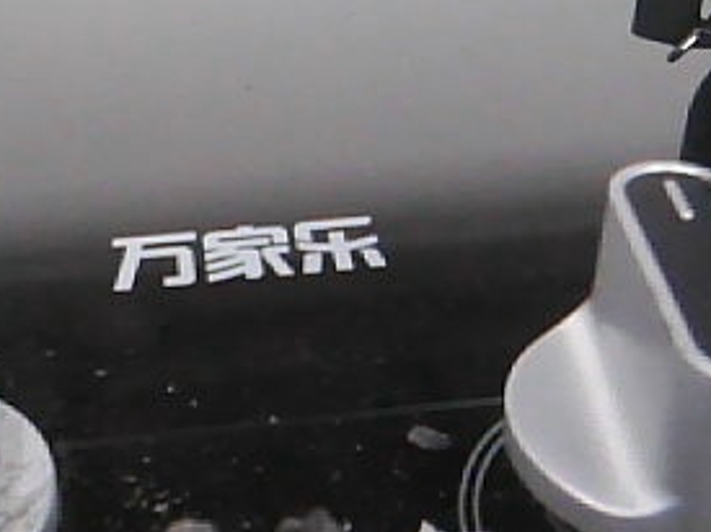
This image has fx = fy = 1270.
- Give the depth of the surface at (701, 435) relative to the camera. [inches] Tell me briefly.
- The camera sees the surface at (701, 435) at a depth of 5.4 inches.
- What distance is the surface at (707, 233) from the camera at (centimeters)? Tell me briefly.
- The camera is separated from the surface at (707, 233) by 15.1 centimeters.
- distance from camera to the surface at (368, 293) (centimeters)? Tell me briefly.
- The estimated depth of the surface at (368, 293) from the camera is 21.2 centimeters.
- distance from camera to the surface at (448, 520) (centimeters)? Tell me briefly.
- The camera sees the surface at (448, 520) at a depth of 17.1 centimeters.
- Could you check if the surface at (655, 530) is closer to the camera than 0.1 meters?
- No.
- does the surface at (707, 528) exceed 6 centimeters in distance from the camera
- Yes.
